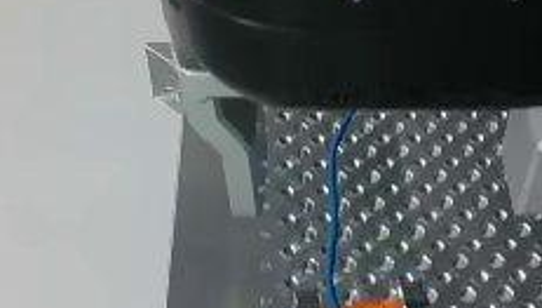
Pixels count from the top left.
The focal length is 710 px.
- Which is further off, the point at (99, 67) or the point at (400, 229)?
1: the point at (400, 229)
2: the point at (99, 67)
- 2
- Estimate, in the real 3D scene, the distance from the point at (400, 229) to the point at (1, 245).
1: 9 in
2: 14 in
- 1
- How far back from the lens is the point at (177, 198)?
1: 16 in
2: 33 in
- 1
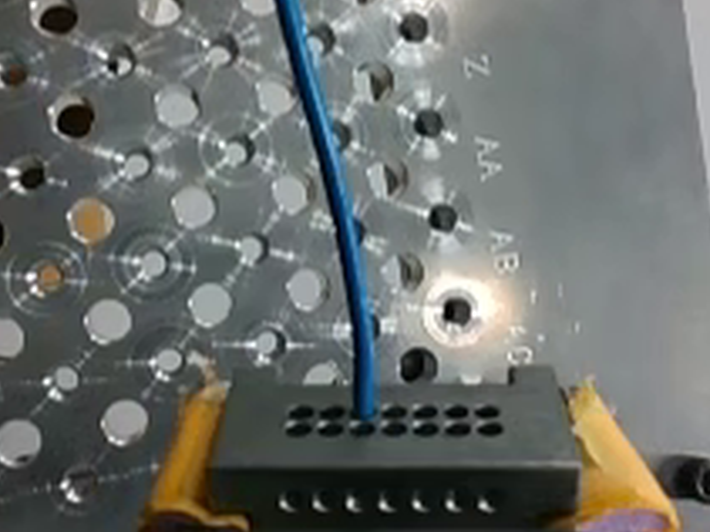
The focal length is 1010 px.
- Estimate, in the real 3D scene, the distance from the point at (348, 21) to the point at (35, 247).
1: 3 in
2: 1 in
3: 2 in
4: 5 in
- 1
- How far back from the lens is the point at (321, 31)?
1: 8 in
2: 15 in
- 1
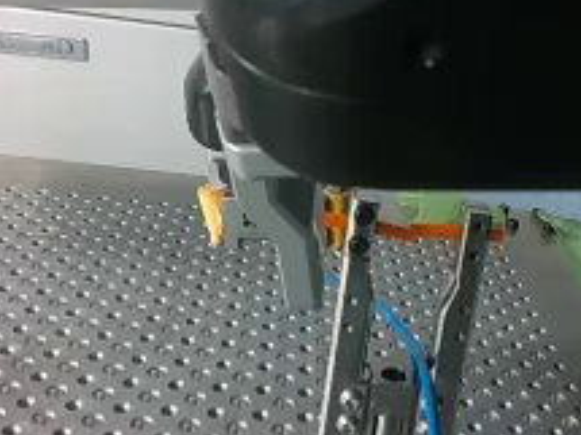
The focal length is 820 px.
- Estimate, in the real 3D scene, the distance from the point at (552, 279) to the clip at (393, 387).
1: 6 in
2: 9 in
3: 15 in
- 3
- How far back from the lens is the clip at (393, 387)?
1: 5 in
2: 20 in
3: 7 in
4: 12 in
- 3
